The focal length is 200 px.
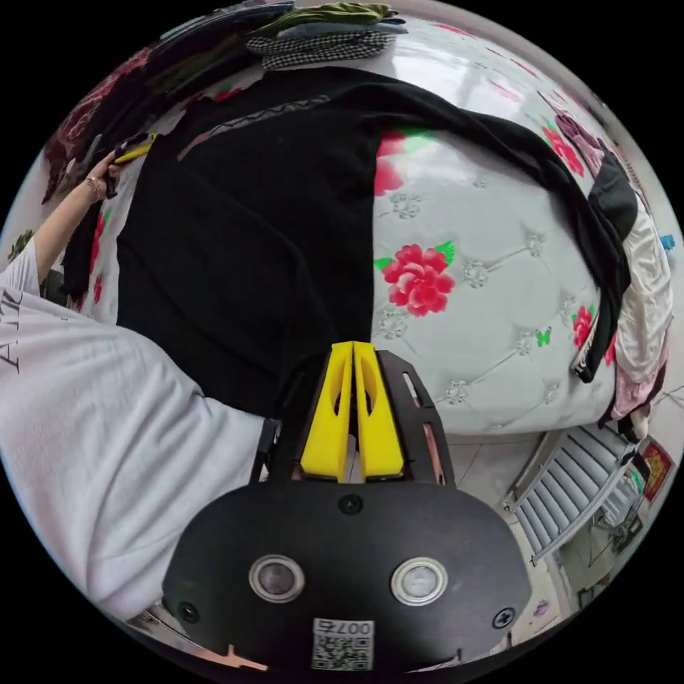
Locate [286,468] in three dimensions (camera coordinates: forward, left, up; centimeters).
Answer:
(5.8, 1.9, -3.9)

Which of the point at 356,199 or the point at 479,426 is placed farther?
the point at 479,426

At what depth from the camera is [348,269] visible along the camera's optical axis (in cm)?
17.8

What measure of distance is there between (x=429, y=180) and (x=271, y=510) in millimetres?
265

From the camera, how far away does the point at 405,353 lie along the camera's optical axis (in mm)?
188

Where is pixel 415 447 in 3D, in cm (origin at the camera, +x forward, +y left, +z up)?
(6.2, -2.5, -3.4)

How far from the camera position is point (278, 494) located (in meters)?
0.045

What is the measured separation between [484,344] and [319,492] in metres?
0.207

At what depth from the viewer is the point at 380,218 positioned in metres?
0.167

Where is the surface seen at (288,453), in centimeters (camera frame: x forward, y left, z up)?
(6.2, 1.9, -3.6)

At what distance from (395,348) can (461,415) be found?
113mm

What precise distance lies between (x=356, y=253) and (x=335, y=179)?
3.21 inches

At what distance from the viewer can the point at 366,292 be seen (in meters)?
0.181

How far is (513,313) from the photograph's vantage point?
0.169m

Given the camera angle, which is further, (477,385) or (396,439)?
(477,385)

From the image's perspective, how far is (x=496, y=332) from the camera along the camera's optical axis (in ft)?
0.573

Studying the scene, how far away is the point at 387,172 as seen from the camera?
0.155 metres

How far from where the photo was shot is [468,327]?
177 millimetres

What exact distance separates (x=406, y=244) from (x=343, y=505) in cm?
19.8

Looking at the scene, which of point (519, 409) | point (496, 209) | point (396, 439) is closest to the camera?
point (396, 439)

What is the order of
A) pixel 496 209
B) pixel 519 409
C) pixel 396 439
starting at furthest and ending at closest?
pixel 519 409 > pixel 496 209 > pixel 396 439

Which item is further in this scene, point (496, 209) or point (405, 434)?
point (496, 209)

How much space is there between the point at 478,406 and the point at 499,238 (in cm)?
18.7
